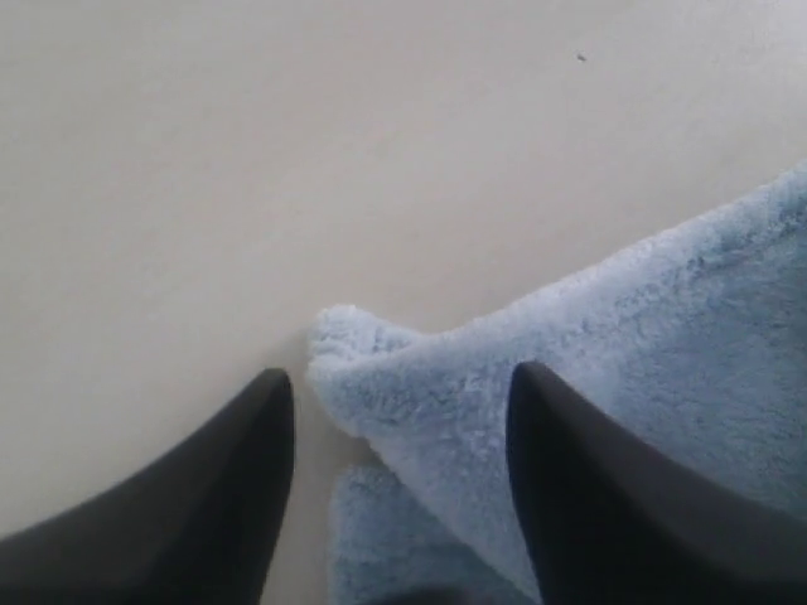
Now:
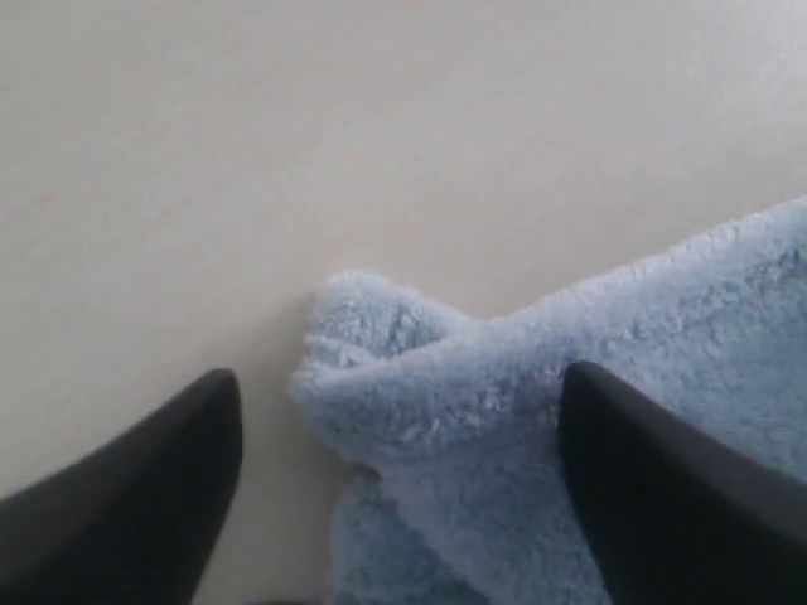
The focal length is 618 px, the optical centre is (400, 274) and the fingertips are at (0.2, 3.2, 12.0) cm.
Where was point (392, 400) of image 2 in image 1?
[387, 386]
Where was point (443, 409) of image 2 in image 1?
[427, 393]
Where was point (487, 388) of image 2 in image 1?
[467, 376]
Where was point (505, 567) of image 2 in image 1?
[479, 519]
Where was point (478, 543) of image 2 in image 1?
[456, 498]
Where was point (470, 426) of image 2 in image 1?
[450, 406]
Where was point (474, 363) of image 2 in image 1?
[457, 355]
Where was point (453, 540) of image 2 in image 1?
[437, 500]
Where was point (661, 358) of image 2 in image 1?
[602, 350]
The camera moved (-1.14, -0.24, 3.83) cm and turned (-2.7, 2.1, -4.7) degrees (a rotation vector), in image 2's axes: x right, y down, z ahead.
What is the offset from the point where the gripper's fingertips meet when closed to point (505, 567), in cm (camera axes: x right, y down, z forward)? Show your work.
In image 1: (479, 519)
Lens distortion: small
Without the rotation = (479, 519) rotated by (2.7, -2.1, 4.7) degrees = (436, 490)
Parallax in y = 490 - 567 = -77 px
Pixels from centre = 490 - 274 = 216 px
Depth = (focal length × move down - pixels from centre × move ahead) / parallax = (618 × (-0.24) - 216 × 3.83) / (-77) = (-148.32 - 827.28) / (-77) = -975.6 / (-77) = 12.7 cm
Right of the camera = (x - centre x) × depth / focal length = (505 - 400) × 12.7 / 618 = 2.2 cm
Down from the camera = (y - centre y) × depth / focal length = (567 - 274) × 12.7 / 618 = 6.0 cm
Offset = (right, down, depth) - fingertips = (2.2, 6.0, 12.7) - (0.2, 3.2, 12.0) = (2.0, 2.8, 0.7) cm
Would closing now pinch that exact spot? no
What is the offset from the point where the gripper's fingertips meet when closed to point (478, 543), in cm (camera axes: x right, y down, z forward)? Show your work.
In image 1: (456, 498)
Lens distortion: small
Without the rotation = (456, 498) rotated by (2.7, -2.1, 4.7) degrees = (416, 468)
Parallax in y = 468 - 543 = -75 px
Pixels from centre = 468 - 274 = 194 px
Depth = (focal length × move down - pixels from centre × move ahead) / parallax = (618 × (-0.24) - 194 × 3.83) / (-75) = (-148.32 - 743.02) / (-75) = -891.34 / (-75) = 11.9 cm
Right of the camera = (x - centre x) × depth / focal length = (478 - 400) × 11.9 / 618 = 1.5 cm
Down from the camera = (y - centre y) × depth / focal length = (543 - 274) × 11.9 / 618 = 5.2 cm
Offset = (right, down, depth) - fingertips = (1.5, 5.2, 11.9) - (0.2, 3.2, 12.0) = (1.3, 2.0, -0.1) cm
Would closing now pinch that exact spot? no
